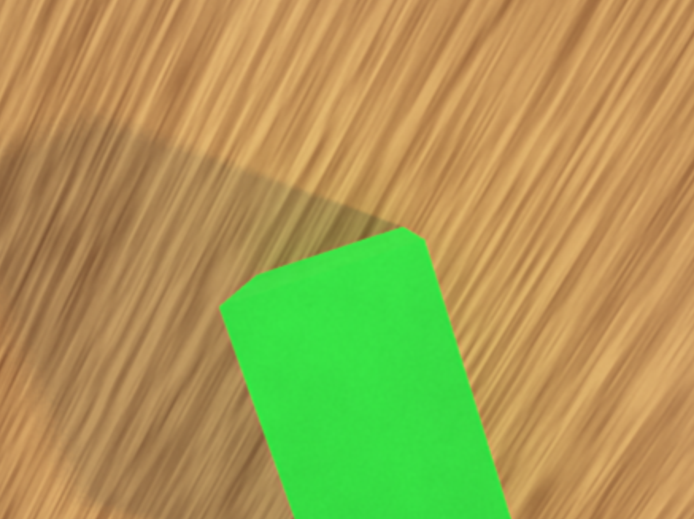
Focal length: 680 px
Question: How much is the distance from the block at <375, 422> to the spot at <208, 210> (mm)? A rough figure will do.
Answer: 92

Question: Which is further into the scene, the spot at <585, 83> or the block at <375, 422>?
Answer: spot at <585, 83>

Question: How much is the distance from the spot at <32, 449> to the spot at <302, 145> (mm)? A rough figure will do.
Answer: 133

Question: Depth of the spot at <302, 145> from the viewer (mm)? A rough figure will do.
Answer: 208

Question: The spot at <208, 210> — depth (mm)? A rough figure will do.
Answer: 210

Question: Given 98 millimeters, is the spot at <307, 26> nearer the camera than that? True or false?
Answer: false

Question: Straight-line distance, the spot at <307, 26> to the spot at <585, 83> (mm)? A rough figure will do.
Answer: 83

